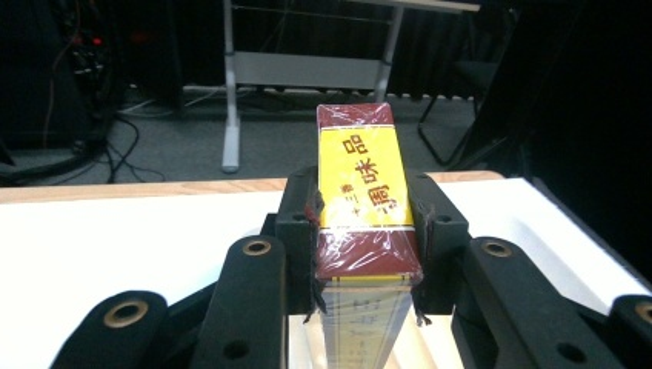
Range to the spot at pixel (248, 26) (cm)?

roughly 159.2 cm

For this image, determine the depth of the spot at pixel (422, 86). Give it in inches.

roughly 89.1 in

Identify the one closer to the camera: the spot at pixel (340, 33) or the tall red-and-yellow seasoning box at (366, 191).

the tall red-and-yellow seasoning box at (366, 191)

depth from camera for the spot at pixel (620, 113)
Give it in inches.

roughly 39.6 in

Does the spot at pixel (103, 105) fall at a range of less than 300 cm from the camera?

yep

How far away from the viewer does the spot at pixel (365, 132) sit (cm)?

roughly 8.7 cm

